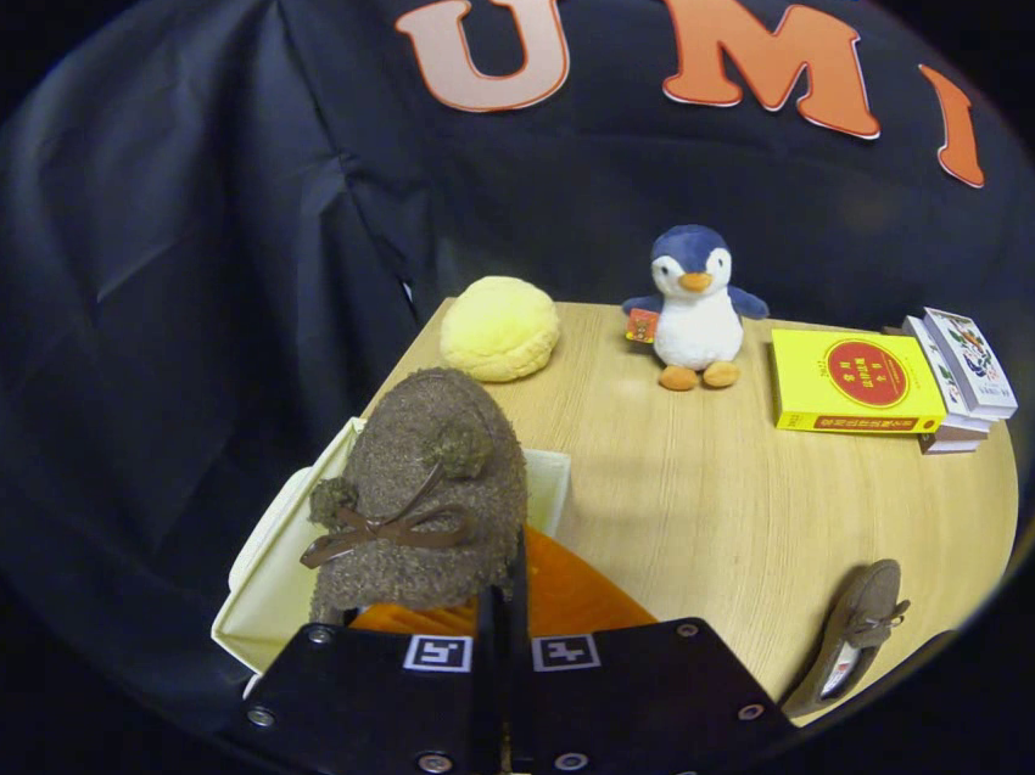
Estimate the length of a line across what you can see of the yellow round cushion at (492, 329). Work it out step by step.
Real size ≈ 15.3 cm
Endpoints: (441, 329), (558, 329)
Size in pixels = 558 − 441 = 117 px
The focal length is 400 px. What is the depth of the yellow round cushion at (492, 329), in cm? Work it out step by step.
Depth = focal length × real size / size in pixels = 400 × 15.3 / 117 = 52.3 cm
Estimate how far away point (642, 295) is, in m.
0.730
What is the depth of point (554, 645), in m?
0.064
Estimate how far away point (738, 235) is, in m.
0.556
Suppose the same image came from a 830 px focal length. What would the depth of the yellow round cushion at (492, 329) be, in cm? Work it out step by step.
Depth = focal length × real size / size in pixels = 830 × 15.3 / 117 = 108.5 cm
